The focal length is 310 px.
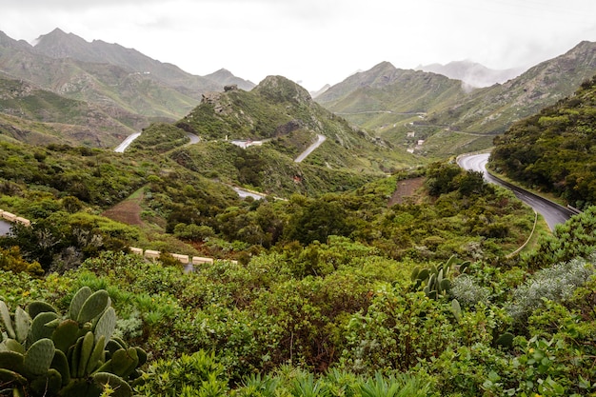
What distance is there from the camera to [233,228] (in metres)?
22.9

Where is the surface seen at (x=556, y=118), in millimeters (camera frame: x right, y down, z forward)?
(35118, -10865, 42781)

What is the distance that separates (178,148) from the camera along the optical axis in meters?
56.9

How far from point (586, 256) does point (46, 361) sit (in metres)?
8.26

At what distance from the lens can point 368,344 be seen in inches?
164

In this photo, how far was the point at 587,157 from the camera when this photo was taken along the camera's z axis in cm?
2917

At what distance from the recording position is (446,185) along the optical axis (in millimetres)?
33031

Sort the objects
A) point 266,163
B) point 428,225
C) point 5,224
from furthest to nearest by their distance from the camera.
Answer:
point 266,163 → point 428,225 → point 5,224

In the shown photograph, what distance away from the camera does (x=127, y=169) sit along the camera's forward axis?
33281mm

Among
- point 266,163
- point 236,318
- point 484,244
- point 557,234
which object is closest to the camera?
point 236,318

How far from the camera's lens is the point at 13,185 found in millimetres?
19375

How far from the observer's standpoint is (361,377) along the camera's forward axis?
10.6ft

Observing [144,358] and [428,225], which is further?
[428,225]

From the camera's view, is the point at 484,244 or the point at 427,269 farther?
the point at 484,244

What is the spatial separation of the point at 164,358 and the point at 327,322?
2.92 meters

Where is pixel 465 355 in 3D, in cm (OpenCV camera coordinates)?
(178, 167, 335)

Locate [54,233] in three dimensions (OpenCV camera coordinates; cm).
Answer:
(-864, 125, 1118)

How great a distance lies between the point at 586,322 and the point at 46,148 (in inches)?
1709

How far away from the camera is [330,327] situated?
5.71 metres

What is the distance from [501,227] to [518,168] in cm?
1963

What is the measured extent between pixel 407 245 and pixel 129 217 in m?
19.1

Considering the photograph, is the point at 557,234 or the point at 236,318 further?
the point at 557,234

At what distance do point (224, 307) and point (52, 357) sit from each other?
10.6 feet
